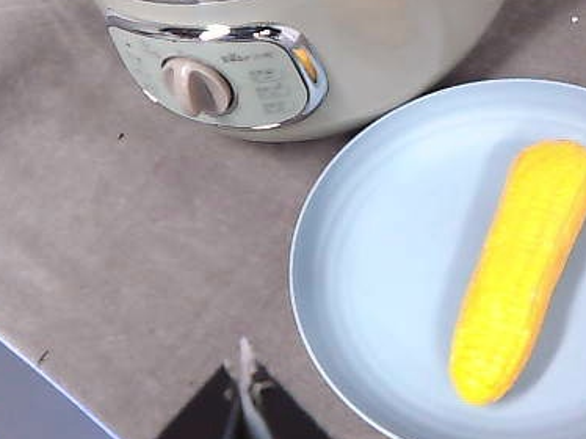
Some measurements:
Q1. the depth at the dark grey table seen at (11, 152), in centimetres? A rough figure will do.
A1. 51 cm

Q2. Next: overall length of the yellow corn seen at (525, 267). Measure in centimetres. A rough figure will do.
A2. 13 cm

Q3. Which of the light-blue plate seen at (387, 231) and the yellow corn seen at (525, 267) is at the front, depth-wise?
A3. The yellow corn

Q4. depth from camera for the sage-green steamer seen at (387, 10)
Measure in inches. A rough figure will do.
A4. 13 in

